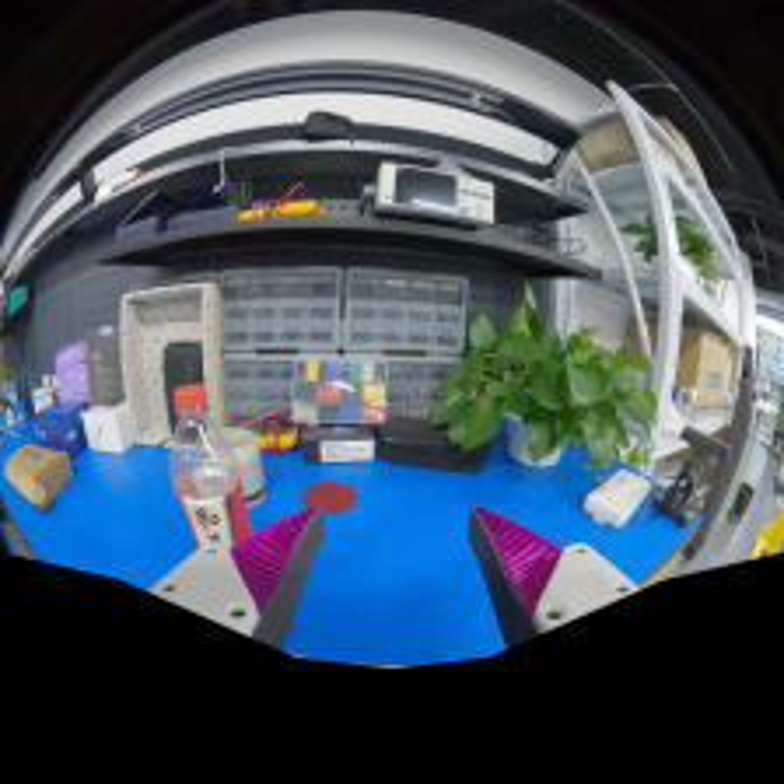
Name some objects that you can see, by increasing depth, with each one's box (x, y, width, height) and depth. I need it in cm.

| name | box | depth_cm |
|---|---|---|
| plastic bottle with red cap | [172, 385, 80, 165] | 19.4 |
| white jar | [220, 427, 46, 73] | 39.3 |
| white small box | [584, 469, 67, 59] | 39.4 |
| green potted plant | [430, 284, 228, 185] | 41.3 |
| red round coaster | [304, 483, 53, 31] | 45.7 |
| black case | [378, 416, 112, 56] | 55.6 |

